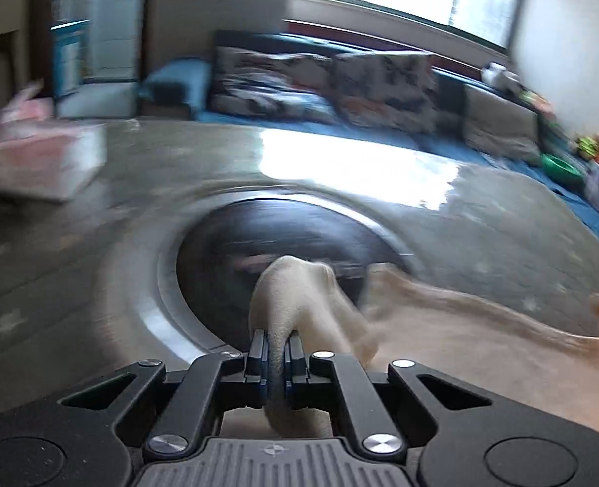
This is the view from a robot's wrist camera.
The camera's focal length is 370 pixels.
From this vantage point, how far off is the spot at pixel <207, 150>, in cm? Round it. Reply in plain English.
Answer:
From where the picture was taken, the spot at pixel <207, 150> is about 49 centimetres away.
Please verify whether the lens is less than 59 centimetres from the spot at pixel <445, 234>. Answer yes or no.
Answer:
Yes.
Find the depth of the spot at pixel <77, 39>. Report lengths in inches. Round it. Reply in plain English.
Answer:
Seen from the camera, the spot at pixel <77, 39> lies at a depth of 99 inches.
